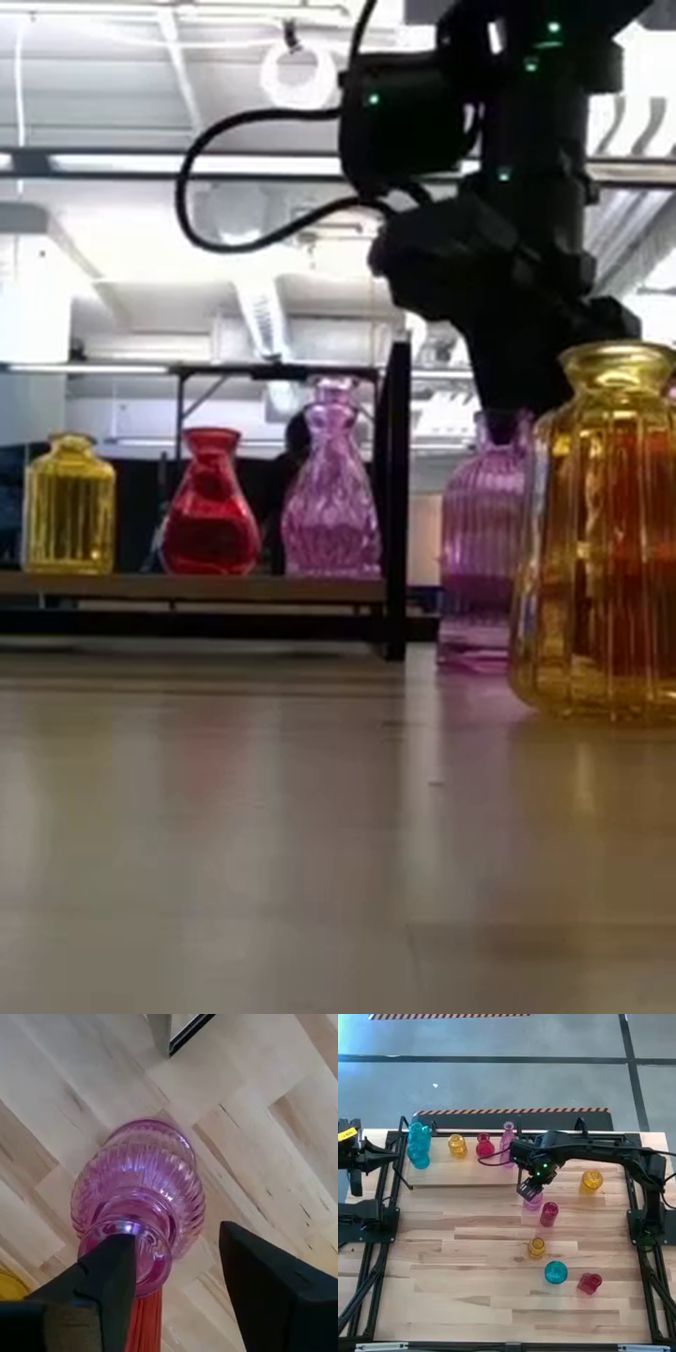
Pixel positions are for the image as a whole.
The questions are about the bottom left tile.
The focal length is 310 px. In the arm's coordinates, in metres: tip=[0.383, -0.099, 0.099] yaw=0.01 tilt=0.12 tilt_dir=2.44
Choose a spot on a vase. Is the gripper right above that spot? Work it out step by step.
Vase: at (136, 1206)
Where the gripper would land: (179, 1223)
Offset right in the image ~ -0.016 m
Offset up in the image ~ 0.009 m
Image right, in the arm's axes = (cos(yaw), sin(yaw)) = (cos(0.01), sin(0.01)) = (1.000, 0.010)
Image up, in the arm's axes = (-sin(yaw), cos(yaw)) = (-0.010, 1.000)
Move = offset right * image right + offset up * image up = -0.016 * (1.000, 0.010) + 0.009 * (-0.010, 1.000) = (-0.016, 0.009) m
New position = tip + move = (0.383, -0.099) + (-0.016, 0.009) = (0.367, -0.090) m
Distance to move = sqrt((-0.016)**2 + 0.009**2) = 0.018 m
Lined up (within 0.02 m)? 0.018 < 0.02, so yes
